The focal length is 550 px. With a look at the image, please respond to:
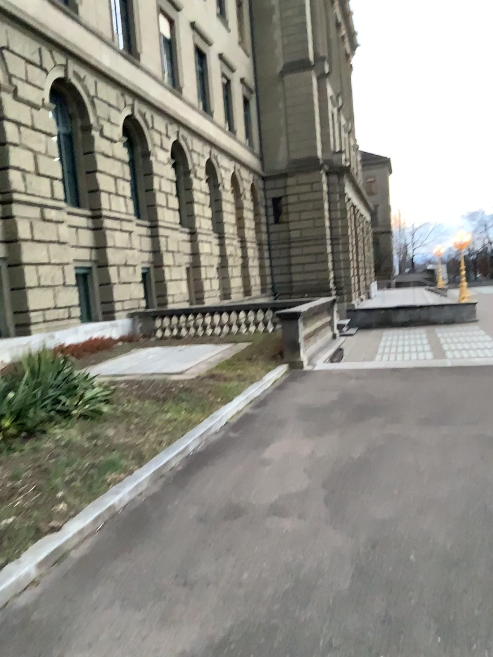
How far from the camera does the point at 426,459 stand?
4582 mm

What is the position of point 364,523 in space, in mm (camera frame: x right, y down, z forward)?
(753, 1278, 3445)

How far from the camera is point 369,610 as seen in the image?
255 centimetres

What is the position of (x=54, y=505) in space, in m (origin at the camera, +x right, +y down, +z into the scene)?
(-1.35, 1.30, 3.83)

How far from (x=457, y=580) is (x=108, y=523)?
2225mm

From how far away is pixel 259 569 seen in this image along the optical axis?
296 cm

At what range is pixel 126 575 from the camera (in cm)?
301

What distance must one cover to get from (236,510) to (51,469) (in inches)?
65.4

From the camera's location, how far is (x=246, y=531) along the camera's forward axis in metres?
3.44

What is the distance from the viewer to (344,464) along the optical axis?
4.62 metres

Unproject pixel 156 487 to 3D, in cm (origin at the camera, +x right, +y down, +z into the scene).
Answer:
(-71, 133, 437)

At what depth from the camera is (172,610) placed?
2645 millimetres

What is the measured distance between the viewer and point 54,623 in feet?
8.50

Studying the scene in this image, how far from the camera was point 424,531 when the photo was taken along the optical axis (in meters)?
3.29
